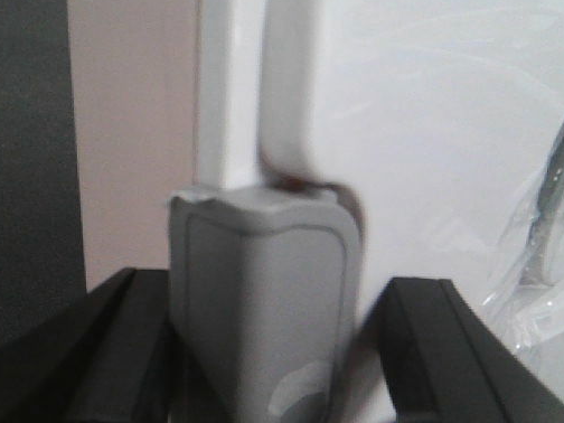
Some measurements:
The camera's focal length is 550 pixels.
[request] does the glossy lid located at (435, 116) sit further than 0.066 meters away from the lens
(1) No
(2) Yes
[reply] (2)
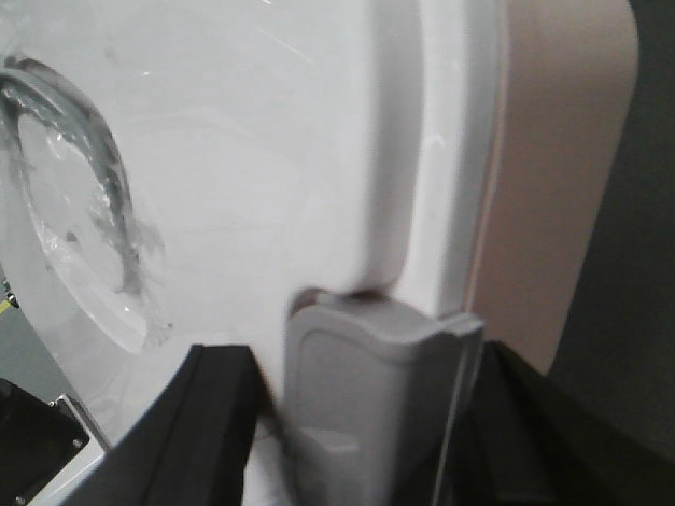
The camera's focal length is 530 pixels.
[request] does point (419, 191) sit further than 0.05 meters away from the lens
(1) Yes
(2) No
[reply] (1)
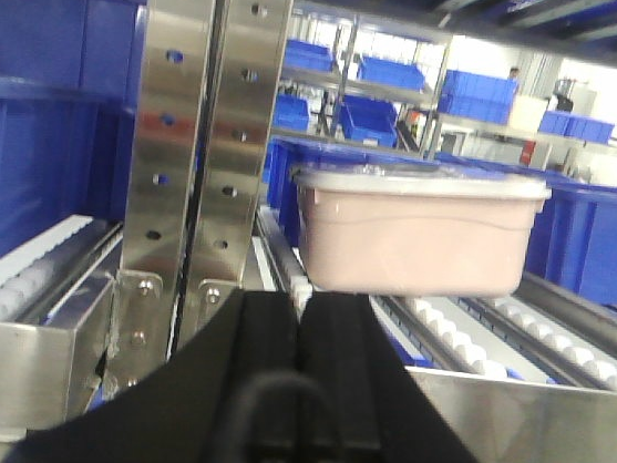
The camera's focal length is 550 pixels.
[request] does the bin located at (418, 229) sit further than 1 meter away from the lens
(1) Yes
(2) No
[reply] (2)
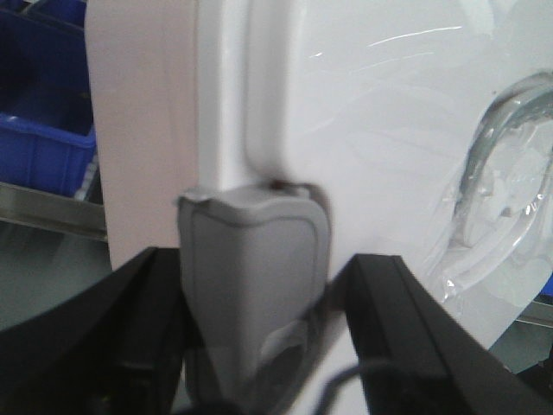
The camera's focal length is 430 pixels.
[request] does the grey latch located at (251, 251) sit further than 0.1 meters away from the lens
(1) No
(2) Yes
[reply] (1)
